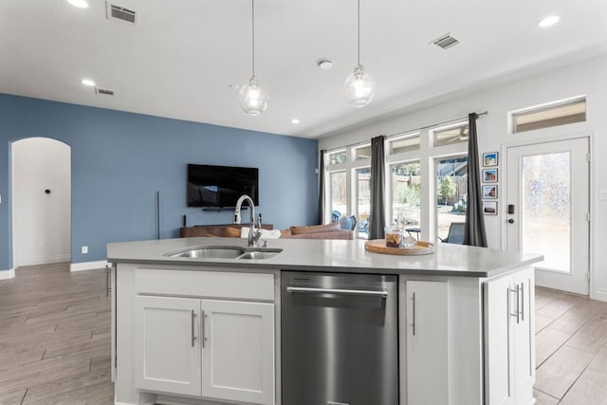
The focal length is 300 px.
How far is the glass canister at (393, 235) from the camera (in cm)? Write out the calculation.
Opposite edges: (394, 223), (394, 247)
True size ≈ 15.3 cm
Apparent size = 247 - 223 = 24 px
Distance from the camera = focal length · true size / apparent size = 300 · 15.3 / 24 = 191.2 cm
